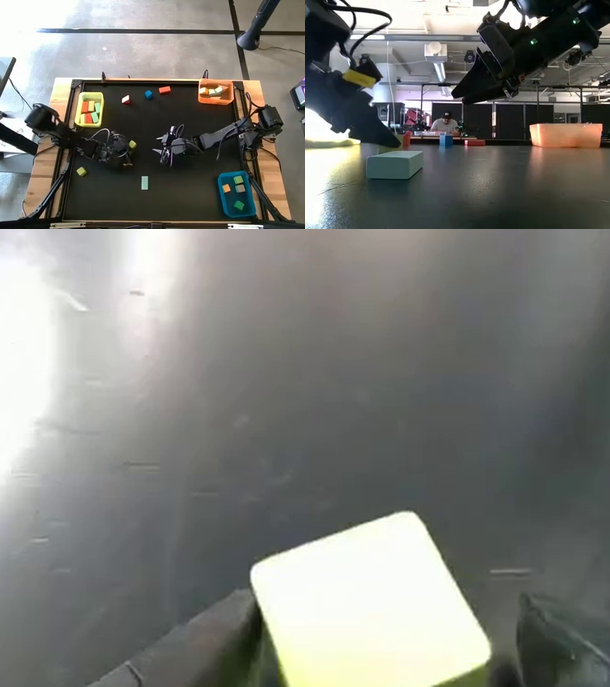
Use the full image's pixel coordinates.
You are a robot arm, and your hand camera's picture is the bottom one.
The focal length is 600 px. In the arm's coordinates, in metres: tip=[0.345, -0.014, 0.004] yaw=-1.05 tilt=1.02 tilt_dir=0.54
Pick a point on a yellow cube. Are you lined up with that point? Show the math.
Yellow cube: at (372, 639)
Spot straight below the gripper: (397, 621)
Gap right in the picture ≈ -0.005 m
Gap up in the picture ≈ -0.010 m
Picture right, in the arm's axes = (cos(yaw), sin(yaw)) = (cos(-1.05), sin(-1.05)) = (0.498, -0.867)
Picture up, in the arm's axes = (-sin(yaw), cos(yaw)) = (0.867, 0.498)
Move = gap right * picture right + gap up * picture up = -0.005 * (0.498, -0.867) + (-0.010) * (0.867, 0.498) = (-0.011, -0.001) m
Goal = tip + move = (0.345, -0.014) + (-0.011, -0.001) = (0.334, -0.015) m
Length of the move = sqrt((-0.011)^2 + (-0.001)^2) = 0.011 m
Lined up (within 0.02 m)? 0.011 < 0.02, so yes
